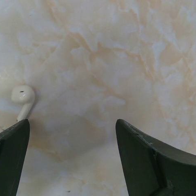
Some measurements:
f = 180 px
How far past the fingertips, in the pointing direction, is the white earbud at (23,97)?
about 1.7 centimeters

Is the white earbud at (23,97) leftwards compared to the claw? Return a boolean.
true

